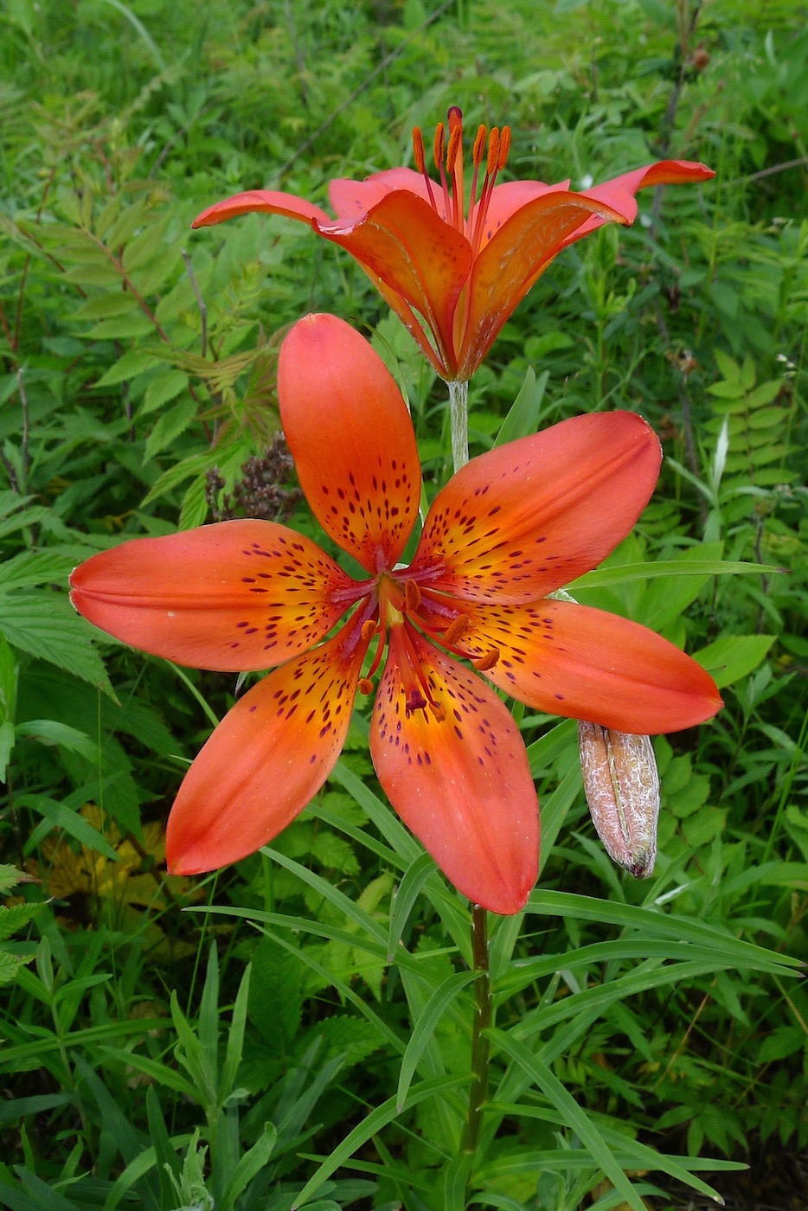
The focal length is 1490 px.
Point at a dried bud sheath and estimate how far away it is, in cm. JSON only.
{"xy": [622, 795], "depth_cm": 24.6}
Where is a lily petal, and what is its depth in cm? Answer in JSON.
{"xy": [215, 595], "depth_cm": 24.5}
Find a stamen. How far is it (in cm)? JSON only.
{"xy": [456, 173], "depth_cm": 27.2}
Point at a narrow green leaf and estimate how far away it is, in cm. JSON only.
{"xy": [428, 1028], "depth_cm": 25.8}
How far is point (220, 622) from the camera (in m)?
0.247
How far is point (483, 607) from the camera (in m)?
0.265
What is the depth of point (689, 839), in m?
0.351
